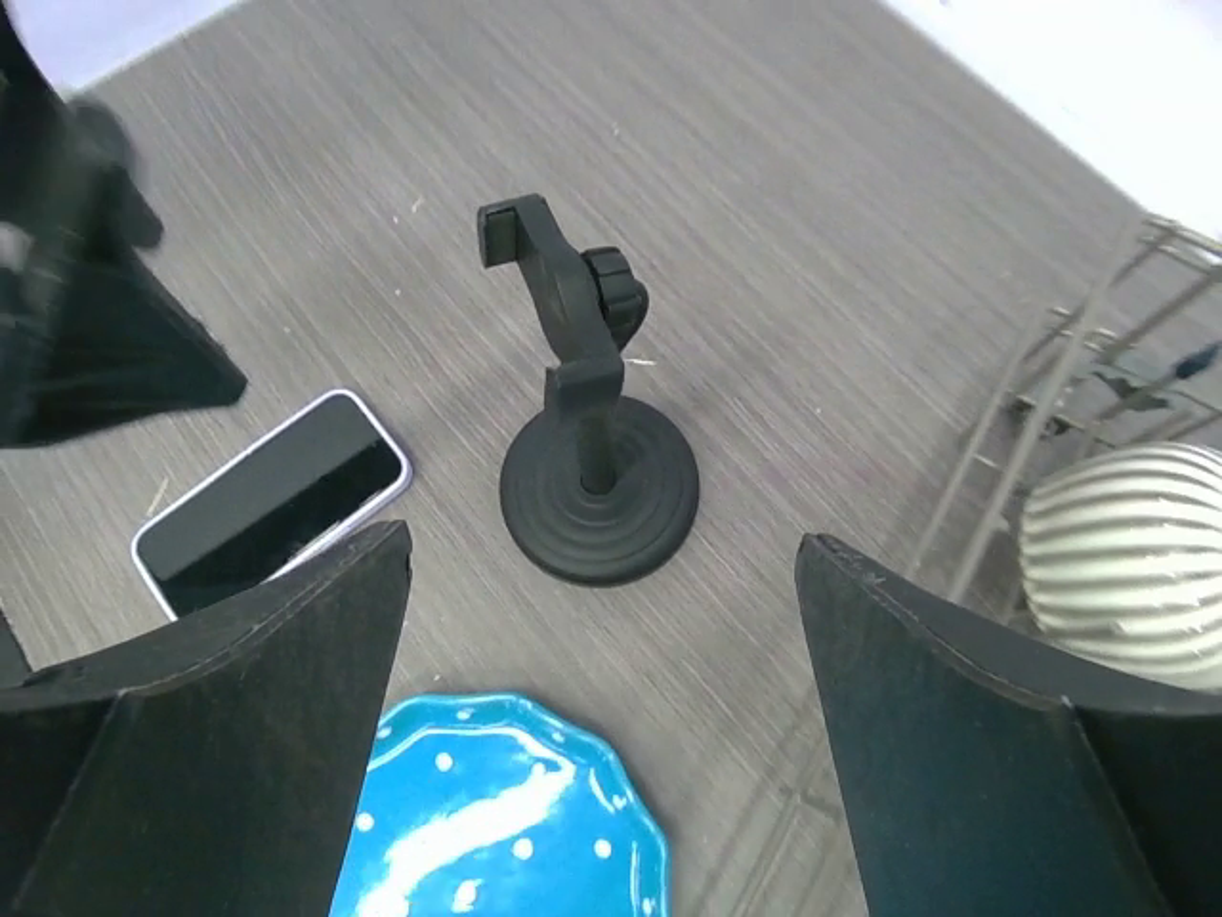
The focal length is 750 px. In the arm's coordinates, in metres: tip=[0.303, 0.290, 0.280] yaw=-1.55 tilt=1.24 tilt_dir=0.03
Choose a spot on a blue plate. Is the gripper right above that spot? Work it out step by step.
Blue plate: at (493, 812)
Spot straight below the gripper: (618, 671)
Gap right in the image ≈ -0.061 m
Gap up in the image ≈ -0.068 m
Image right, in the arm's axes = (cos(yaw), sin(yaw)) = (cos(-1.55), sin(-1.55)) = (0.021, -1.000)
Image up, in the arm's axes = (-sin(yaw), cos(yaw)) = (1.000, 0.021)
Move = gap right · image right + gap up · image up = -0.061 · (0.021, -1.000) + (-0.068) · (1.000, 0.021) = (-0.069, 0.060) m
Target = tip + move = (0.303, 0.290) + (-0.069, 0.060) = (0.234, 0.350) m
Distance to move = √((-0.069)² + 0.060²) = 0.091 m
Lined up (within 0.02 m)? 0.091 ≥ 0.02, so no
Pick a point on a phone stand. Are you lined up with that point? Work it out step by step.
Phone stand: at (600, 476)
Spot straight below the gripper: (618, 671)
Gap right in the image ≈ -0.008 m
Gap up in the image ≈ 0.092 m
Image right, in the arm's axes = (cos(yaw), sin(yaw)) = (cos(-1.55), sin(-1.55)) = (0.021, -1.000)
Image up, in the arm's axes = (-sin(yaw), cos(yaw)) = (1.000, 0.021)
Move = gap right · image right + gap up · image up = -0.008 · (0.021, -1.000) + 0.092 · (1.000, 0.021) = (0.092, 0.010) m
Target = tip + move = (0.303, 0.290) + (0.092, 0.010) = (0.395, 0.300) m
Distance to move = √(0.092² + 0.010²) = 0.093 m
Lined up (within 0.02 m)? 0.093 ≥ 0.02, so no
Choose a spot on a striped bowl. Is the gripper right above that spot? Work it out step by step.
Striped bowl: at (1121, 530)
Spot straight below the gripper: (618, 671)
Gap right in the image ≈ 0.196 m
Gap up in the image ≈ 0.041 m
Image right, in the arm's axes = (cos(yaw), sin(yaw)) = (cos(-1.55), sin(-1.55)) = (0.021, -1.000)
Image up, in the arm's axes = (-sin(yaw), cos(yaw)) = (1.000, 0.021)
Move = gap right · image right + gap up · image up = 0.196 · (0.021, -1.000) + 0.041 · (1.000, 0.021) = (0.045, -0.195) m
Target = tip + move = (0.303, 0.290) + (0.045, -0.195) = (0.348, 0.095) m
Distance to move = √(0.045² + (-0.195)²) = 0.200 m
Lined up (within 0.02 m)? 0.200 ≥ 0.02, so no
